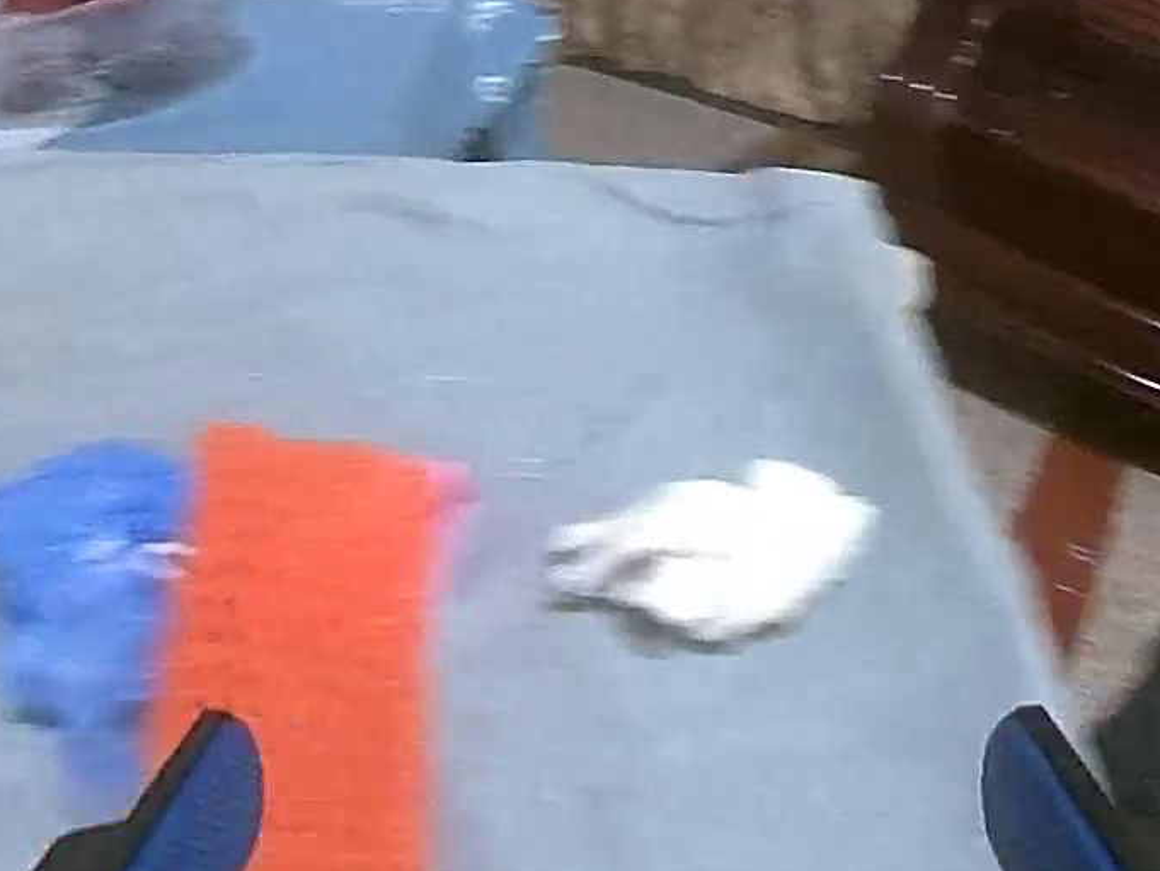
(1) Give the 3D coordinates of the crumpled blue wrapper relative to the camera origin, in centimeters, with the axis convention x right, y up, z forward.
Solution: [-14.3, -3.1, 24.4]
(2) Express the location of the white crumpled tissue relative to the camera as a 3D vector in centimeters, with the axes being x right, y up, z forward.
Solution: [2.6, -3.0, 30.5]
